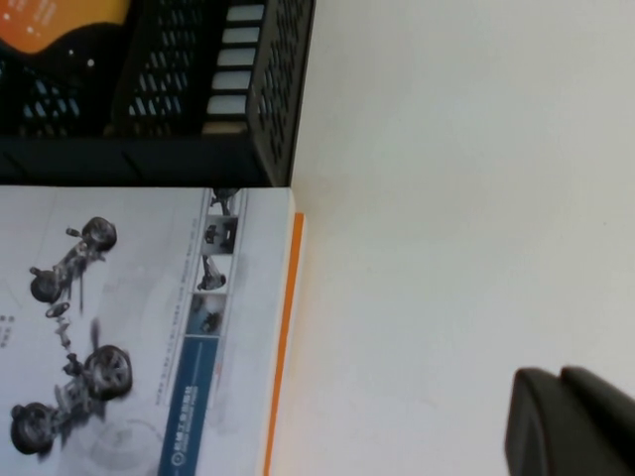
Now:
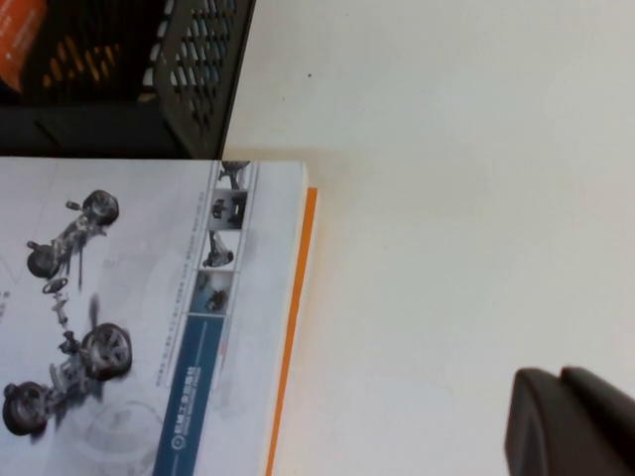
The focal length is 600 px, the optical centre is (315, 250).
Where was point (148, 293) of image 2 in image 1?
[146, 316]
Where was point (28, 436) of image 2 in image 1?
[35, 455]
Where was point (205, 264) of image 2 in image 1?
[200, 287]
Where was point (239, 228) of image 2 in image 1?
[231, 253]
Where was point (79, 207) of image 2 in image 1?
[79, 234]
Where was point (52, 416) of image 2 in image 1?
[57, 436]
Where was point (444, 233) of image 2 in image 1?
[425, 252]
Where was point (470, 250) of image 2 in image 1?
[450, 268]
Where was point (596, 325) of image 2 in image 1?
[567, 339]
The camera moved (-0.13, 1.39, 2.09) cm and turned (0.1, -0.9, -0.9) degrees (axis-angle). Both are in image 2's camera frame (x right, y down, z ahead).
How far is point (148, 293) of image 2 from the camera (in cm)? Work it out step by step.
Same point in image 1: (146, 316)
Lens distortion: small
With the camera's turn undone = (146, 316) rotated by (-0.1, 0.9, 0.9) degrees = (155, 314)
Shift in y = 314 − 293 = 21 px
Pixels from centre = 314 − 250 = 64 px
Depth = (focal length × move down − pixels from centre × move ahead) ÷ shift = (600 × 1.39 − 64 × 2.09) ÷ 21 = (834 − 133.76) ÷ 21 = 700.24 ÷ 21 = 33.3 cm
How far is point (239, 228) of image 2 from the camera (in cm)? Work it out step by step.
Same point in image 1: (231, 253)
Lens distortion: small
With the camera's turn undone = (231, 253) rotated by (-0.1, 0.9, 0.9) degrees = (241, 253)
Shift in y = 253 − 228 = 25 px
Pixels from centre = 253 − 250 = 3 px
Depth = (focal length × move down − pixels from centre × move ahead) ÷ shift = (600 × 1.39 − 3 × 2.09) ÷ 25 = (834 − 6.27) ÷ 25 = 827.73 ÷ 25 = 33.1 cm
